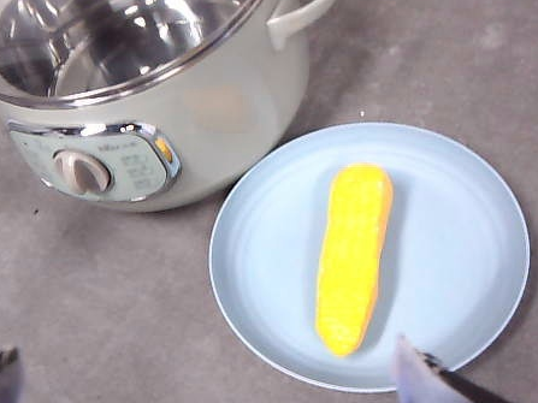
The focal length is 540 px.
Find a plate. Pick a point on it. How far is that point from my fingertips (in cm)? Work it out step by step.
Where the fingertips would meet: at (212, 361), depth ≈ 13.4 cm
Plate: at (468, 200), depth ≈ 36.7 cm
Ahead = object depth − fingertip depth = 36.7 − 13.4 = 23.3 cm
Right of the fingertips ≈ 17.2 cm
Down from the fingertips ≈ -6.4 cm
Total distance = √(ahead² + right² + down²) = √(23.3² + 17.2² + (-6.4)²) = 29.7 cm
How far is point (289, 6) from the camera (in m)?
0.35
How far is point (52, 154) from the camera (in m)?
0.36
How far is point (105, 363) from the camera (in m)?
0.39
